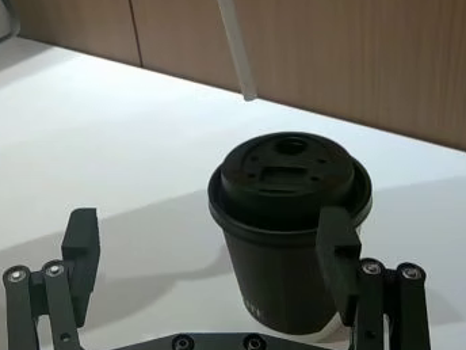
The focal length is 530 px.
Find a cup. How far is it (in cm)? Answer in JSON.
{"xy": [290, 213], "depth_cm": 26.4}
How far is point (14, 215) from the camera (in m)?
0.473
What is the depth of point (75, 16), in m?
0.820
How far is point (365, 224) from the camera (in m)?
0.393
